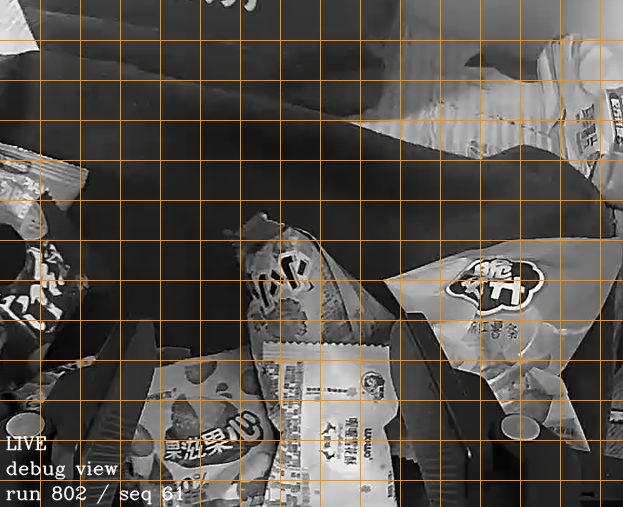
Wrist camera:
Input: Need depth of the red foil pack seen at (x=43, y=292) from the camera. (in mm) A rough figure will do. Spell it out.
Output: two hundred seven millimetres
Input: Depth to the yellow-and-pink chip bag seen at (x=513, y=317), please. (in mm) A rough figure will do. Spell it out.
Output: one hundred eighty-one millimetres
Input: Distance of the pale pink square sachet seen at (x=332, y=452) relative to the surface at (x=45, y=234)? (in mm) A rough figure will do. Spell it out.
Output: one hundred forty-nine millimetres
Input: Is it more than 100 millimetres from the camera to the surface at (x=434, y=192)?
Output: yep
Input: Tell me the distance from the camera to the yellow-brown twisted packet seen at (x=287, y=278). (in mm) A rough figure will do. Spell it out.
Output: one hundred ninety-three millimetres
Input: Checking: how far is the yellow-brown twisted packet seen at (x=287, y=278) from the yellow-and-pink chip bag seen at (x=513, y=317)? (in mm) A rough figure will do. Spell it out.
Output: eighty-three millimetres
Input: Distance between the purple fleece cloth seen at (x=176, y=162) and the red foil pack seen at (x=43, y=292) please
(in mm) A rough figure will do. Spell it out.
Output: one hundred millimetres
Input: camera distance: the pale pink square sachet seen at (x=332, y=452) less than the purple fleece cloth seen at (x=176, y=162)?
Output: yep
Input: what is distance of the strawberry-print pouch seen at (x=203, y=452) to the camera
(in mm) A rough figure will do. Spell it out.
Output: one hundred ninety-one millimetres
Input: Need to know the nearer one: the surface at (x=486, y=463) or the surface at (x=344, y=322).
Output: the surface at (x=486, y=463)
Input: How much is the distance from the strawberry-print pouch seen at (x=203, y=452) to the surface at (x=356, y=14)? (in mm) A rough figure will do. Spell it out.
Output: one hundred ninety-six millimetres
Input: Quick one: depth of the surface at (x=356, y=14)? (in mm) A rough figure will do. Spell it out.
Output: two hundred twenty-one millimetres
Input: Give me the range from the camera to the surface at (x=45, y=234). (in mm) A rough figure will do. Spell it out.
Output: two hundred ten millimetres
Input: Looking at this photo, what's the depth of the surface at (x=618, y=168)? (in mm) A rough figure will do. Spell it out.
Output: two hundred fifty-two millimetres
